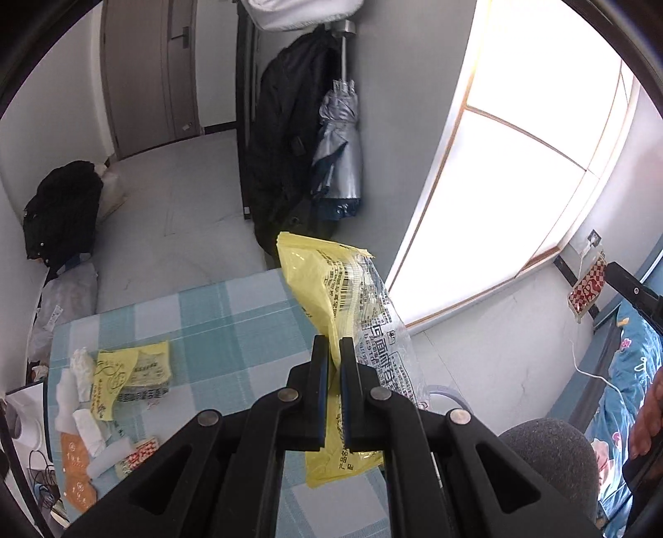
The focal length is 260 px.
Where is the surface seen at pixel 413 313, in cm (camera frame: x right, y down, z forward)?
(20.6, 7.8, 61.3)

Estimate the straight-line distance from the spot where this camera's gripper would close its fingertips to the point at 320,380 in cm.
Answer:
4.6

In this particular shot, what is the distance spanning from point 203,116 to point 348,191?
2160 mm

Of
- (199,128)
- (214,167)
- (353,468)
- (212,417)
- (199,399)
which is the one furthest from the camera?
(199,128)

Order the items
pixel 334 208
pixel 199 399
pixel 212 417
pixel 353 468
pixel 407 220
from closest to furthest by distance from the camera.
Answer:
pixel 212 417
pixel 353 468
pixel 199 399
pixel 407 220
pixel 334 208

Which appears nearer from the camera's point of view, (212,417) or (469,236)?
(212,417)

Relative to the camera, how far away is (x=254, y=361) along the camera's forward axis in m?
0.271

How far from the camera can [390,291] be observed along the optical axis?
446 mm

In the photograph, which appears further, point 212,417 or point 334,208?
point 334,208

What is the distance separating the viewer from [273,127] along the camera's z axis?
31.5cm

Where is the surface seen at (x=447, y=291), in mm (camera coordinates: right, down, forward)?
(296, 22, 602)

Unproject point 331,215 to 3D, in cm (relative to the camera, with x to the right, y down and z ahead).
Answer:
(0.1, -10.9, 40.7)

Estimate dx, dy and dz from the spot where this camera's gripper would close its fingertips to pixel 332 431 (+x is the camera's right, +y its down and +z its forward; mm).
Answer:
(1, 40, -17)

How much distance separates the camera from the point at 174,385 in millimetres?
236

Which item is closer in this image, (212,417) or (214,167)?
(212,417)

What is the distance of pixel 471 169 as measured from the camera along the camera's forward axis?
28.0 centimetres

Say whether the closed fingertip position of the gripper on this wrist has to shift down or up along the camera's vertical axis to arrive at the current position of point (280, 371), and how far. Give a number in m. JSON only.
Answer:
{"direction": "down", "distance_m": 0.063}

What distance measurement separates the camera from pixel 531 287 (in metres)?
1.045

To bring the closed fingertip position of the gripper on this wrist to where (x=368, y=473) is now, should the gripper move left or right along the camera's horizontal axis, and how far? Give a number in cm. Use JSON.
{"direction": "right", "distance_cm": 3.8}

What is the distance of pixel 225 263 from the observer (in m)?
0.903

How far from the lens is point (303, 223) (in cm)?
43.7

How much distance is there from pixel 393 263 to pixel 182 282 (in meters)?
0.781

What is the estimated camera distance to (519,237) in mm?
566

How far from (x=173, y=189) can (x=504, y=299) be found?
5.944ft

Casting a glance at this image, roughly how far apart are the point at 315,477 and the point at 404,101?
1.192ft

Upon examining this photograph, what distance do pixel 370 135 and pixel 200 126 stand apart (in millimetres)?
2164

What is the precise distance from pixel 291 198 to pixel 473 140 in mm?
298
